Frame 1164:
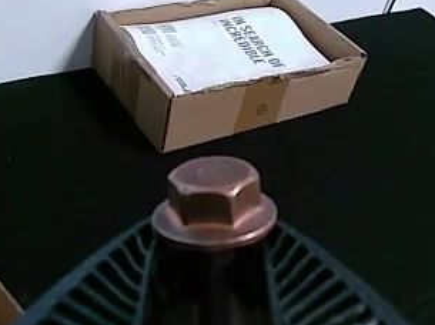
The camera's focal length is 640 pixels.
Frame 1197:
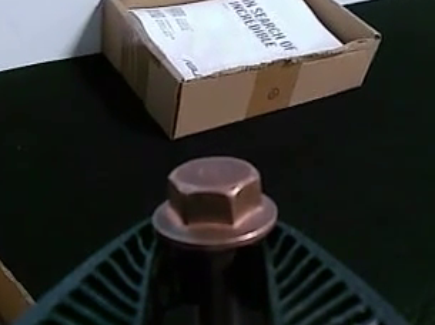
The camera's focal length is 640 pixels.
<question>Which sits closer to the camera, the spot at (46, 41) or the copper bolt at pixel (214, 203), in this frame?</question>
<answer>the copper bolt at pixel (214, 203)</answer>
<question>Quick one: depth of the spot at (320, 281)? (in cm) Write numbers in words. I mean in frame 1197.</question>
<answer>ten centimetres</answer>
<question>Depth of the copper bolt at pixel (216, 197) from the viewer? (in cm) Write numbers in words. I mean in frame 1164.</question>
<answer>eleven centimetres</answer>
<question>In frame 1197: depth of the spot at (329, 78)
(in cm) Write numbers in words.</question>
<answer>fifty-three centimetres</answer>
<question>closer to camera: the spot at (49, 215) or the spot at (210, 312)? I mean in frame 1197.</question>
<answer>the spot at (210, 312)</answer>
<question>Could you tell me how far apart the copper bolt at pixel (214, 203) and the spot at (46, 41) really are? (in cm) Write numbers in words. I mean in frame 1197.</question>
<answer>forty-three centimetres</answer>
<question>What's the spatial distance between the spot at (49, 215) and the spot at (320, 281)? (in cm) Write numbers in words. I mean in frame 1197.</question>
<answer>thirty-one centimetres</answer>
